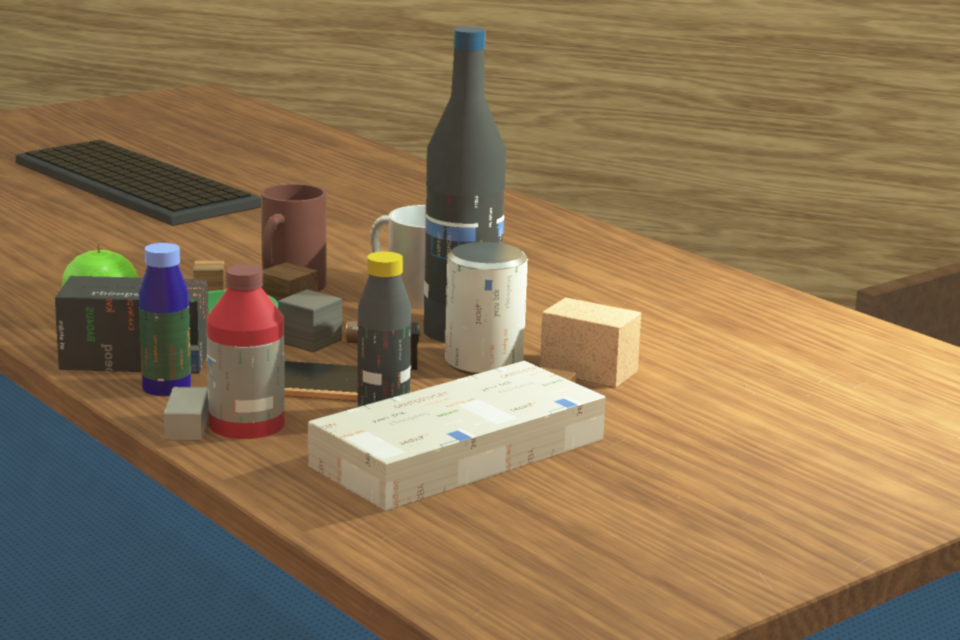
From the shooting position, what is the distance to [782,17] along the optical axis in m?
4.01

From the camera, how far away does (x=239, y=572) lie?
327.0 centimetres

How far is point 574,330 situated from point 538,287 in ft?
0.88

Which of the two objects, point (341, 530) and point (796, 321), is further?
point (796, 321)

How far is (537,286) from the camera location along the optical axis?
6.301ft

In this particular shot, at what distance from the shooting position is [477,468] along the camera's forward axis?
1444mm

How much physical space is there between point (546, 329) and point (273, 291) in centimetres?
30.2

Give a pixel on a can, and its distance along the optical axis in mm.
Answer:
[485, 306], 1642 mm

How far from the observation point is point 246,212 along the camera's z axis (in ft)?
7.07

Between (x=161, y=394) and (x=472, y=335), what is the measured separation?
0.942ft

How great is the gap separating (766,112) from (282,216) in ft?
7.99

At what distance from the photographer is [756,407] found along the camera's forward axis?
1614 millimetres

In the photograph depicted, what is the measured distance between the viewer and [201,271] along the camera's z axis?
1847 mm

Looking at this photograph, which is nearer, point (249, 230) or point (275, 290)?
point (275, 290)

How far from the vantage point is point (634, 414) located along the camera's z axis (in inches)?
62.64

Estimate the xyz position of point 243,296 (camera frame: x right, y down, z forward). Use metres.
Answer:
(-0.197, -0.020, 1.491)

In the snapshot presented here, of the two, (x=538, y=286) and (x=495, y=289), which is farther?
(x=538, y=286)

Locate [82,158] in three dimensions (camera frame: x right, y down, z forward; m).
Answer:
(-0.511, -0.207, 2.304)
